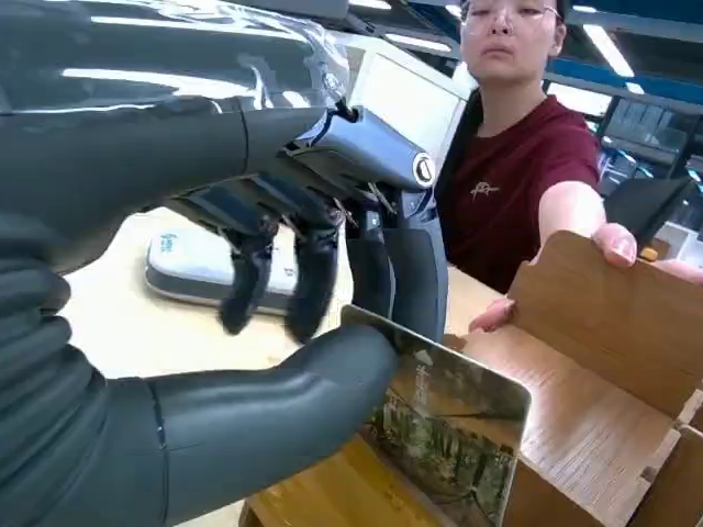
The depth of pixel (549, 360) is 22 centimetres.
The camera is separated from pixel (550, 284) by 23 centimetres.
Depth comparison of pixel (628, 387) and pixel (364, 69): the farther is pixel (364, 69).
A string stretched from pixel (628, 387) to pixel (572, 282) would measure 5 centimetres.
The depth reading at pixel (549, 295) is 23 centimetres.
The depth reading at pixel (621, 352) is 21 centimetres.
